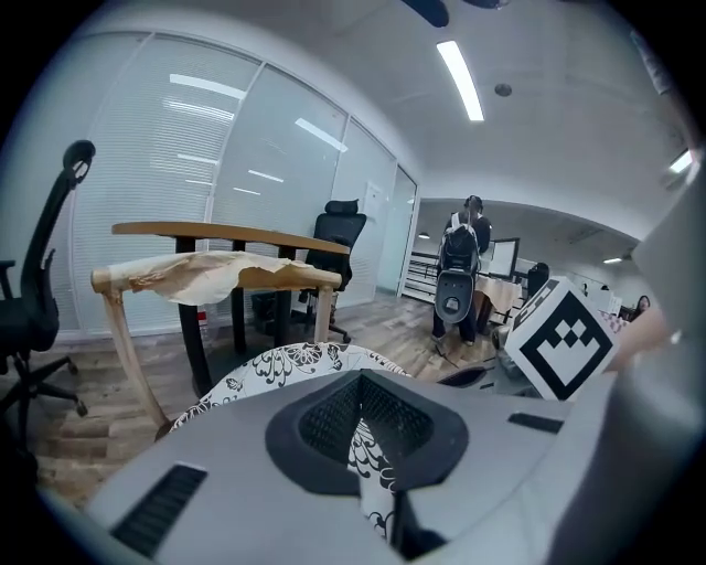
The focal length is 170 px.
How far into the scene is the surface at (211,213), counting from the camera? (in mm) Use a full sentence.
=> In camera coordinates, the surface at (211,213) has a depth of 927 mm.
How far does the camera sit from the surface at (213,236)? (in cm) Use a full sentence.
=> Looking through the camera, the surface at (213,236) is about 23.7 cm away.
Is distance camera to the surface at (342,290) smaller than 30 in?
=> No
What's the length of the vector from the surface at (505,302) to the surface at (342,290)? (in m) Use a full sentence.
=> A straight line from the surface at (505,302) to the surface at (342,290) would be 1.850 m long.
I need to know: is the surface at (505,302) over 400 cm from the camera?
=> No
